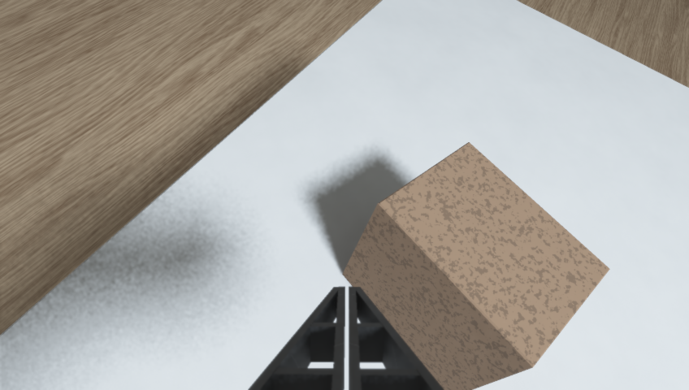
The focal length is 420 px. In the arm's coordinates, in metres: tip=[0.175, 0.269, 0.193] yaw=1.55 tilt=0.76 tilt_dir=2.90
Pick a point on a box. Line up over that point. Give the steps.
Box: at (471, 271)
Spot straight below the gripper: (292, 388)
Gap right in the image ≈ 0.077 m
Gap up in the image ≈ 0.042 m
Image right, in the arm's axes = (cos(yaw), sin(yaw)) = (cos(1.55), sin(1.55)) = (0.021, 1.000)
Image up, in the arm's axes = (-sin(yaw), cos(yaw)) = (-1.000, 0.021)
Move = gap right × image right + gap up × image up = 0.077 × (0.021, 1.000) + 0.042 × (-1.000, 0.021) = (-0.040, 0.078) m
Goal = tip + move = (0.175, 0.269) + (-0.040, 0.078) = (0.135, 0.347) m
Length of the move = √((-0.040)² + 0.078²) = 0.088 m
Lined up before the move (within 0.02 m)? 0.088 ≥ 0.02, so no
